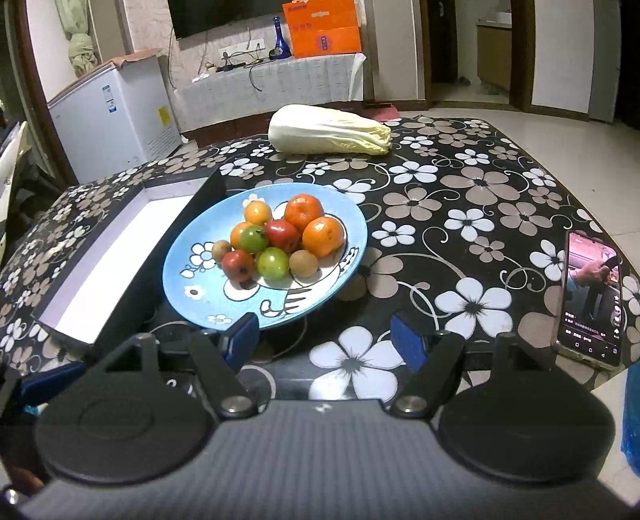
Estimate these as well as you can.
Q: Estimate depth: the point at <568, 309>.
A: It's about 189mm away.
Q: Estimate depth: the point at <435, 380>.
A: It's about 65mm away.
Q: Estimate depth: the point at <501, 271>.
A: It's about 247mm away.
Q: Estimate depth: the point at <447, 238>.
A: It's about 294mm away.
